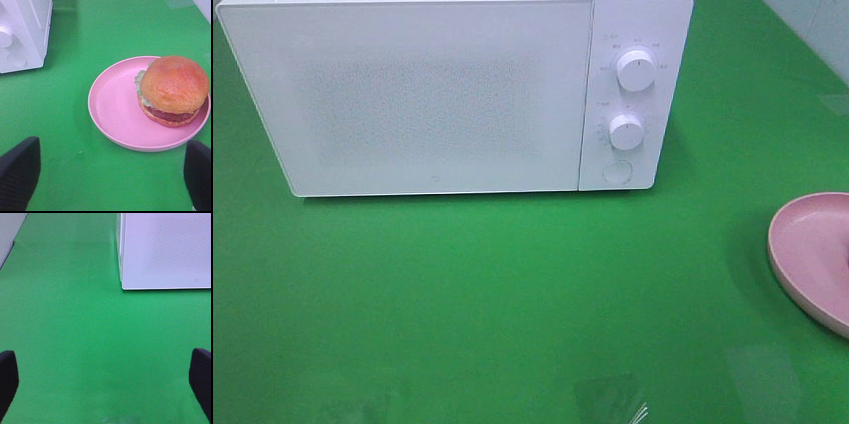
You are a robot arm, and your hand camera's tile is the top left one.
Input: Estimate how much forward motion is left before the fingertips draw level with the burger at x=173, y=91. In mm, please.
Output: 198 millimetres
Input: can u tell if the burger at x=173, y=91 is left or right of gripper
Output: right
